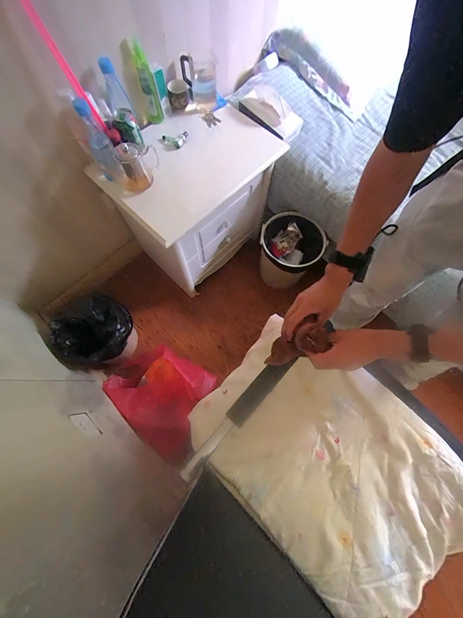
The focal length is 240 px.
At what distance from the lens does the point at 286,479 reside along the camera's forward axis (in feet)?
1.727

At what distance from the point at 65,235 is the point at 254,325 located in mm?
920

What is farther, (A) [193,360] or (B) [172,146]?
(A) [193,360]

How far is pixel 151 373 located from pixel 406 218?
94.2 centimetres

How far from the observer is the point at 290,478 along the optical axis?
527 millimetres

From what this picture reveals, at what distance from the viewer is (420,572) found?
477 millimetres

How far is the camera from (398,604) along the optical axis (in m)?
0.470

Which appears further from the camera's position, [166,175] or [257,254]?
[257,254]

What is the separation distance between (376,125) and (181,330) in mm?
1113

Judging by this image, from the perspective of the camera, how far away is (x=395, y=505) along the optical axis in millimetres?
513

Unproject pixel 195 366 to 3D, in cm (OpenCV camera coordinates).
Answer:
(-14.0, 22.3, 93.8)

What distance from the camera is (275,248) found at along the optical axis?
3.640ft

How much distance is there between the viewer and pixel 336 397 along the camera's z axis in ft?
1.975

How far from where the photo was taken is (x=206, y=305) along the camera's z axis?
1.179m

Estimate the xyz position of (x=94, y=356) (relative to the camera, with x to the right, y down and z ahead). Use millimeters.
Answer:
(-531, 184, 936)

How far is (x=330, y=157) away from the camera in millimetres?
820

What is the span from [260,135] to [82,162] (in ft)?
1.914

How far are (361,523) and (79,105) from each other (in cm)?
115.3

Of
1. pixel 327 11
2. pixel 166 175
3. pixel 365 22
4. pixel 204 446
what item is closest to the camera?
pixel 204 446

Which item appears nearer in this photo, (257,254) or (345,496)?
(345,496)

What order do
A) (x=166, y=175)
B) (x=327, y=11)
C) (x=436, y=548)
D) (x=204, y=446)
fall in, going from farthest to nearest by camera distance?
(x=327, y=11)
(x=166, y=175)
(x=436, y=548)
(x=204, y=446)

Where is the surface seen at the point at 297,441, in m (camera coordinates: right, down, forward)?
(0.152, 0.304, 0.557)

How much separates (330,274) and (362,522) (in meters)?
0.525
